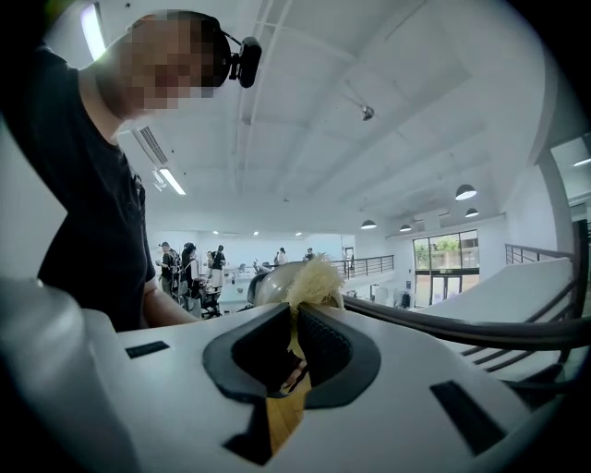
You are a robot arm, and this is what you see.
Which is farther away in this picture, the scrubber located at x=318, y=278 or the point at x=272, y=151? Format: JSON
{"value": "point at x=272, y=151"}

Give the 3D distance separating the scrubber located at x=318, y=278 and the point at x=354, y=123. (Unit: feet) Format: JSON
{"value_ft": 10.8}

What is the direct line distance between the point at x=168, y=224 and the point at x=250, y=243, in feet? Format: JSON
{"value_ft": 9.9}

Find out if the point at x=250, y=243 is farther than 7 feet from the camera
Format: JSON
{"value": true}

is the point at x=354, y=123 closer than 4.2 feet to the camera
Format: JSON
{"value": false}

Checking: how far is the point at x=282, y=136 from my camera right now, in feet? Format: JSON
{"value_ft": 8.4}

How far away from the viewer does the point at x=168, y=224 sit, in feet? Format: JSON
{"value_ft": 12.4}

